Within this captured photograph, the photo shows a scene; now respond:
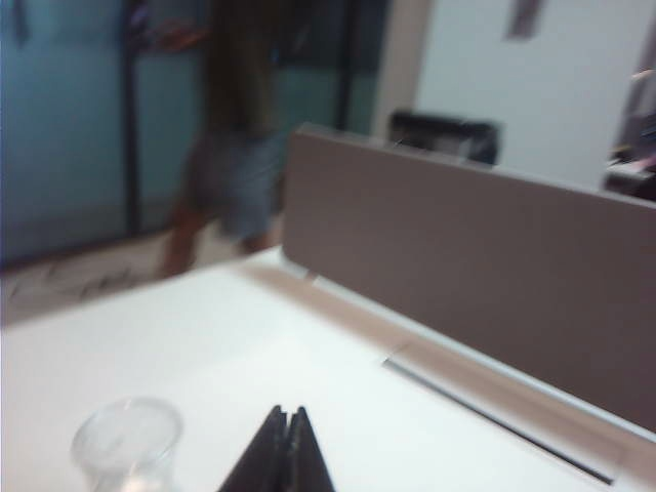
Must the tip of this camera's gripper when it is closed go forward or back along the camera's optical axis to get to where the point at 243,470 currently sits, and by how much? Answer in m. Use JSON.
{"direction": "back", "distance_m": 0.017}

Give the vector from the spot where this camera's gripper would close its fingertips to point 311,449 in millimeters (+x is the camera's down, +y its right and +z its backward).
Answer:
(-1, 5, 12)

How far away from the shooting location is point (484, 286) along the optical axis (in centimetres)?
81.2

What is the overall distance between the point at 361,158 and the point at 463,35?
165.0cm

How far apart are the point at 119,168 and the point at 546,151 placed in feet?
8.26

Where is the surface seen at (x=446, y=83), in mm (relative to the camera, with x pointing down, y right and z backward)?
(-806, 563, -2340)

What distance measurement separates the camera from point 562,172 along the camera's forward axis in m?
2.15

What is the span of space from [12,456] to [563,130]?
2227 millimetres

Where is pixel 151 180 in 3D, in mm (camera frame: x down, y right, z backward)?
(-435, -1249, -3198)

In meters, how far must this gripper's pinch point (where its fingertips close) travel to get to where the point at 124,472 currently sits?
0.38

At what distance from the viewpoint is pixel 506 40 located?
213.3 centimetres

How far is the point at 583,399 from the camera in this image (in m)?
0.75

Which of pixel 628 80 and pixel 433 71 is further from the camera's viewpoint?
pixel 433 71

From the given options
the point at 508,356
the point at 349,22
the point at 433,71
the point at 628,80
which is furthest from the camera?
the point at 349,22

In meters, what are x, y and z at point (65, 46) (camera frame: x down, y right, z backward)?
(-1.084, -1.472, -2.559)

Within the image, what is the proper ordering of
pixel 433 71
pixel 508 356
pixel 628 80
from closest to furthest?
pixel 508 356, pixel 628 80, pixel 433 71

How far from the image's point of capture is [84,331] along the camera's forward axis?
33.37 inches

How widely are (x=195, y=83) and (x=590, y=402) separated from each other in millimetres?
3103

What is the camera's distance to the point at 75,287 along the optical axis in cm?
254.1

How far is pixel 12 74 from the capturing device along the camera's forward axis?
242.9cm

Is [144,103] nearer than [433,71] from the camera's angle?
No

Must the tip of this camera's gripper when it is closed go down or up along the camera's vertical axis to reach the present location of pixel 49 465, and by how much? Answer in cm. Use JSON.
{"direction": "down", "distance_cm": 23.4}

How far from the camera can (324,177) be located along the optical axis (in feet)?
3.27

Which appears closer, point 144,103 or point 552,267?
point 552,267

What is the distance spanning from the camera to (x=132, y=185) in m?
3.11

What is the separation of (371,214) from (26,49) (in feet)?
8.02

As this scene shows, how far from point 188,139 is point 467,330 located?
2.89 m
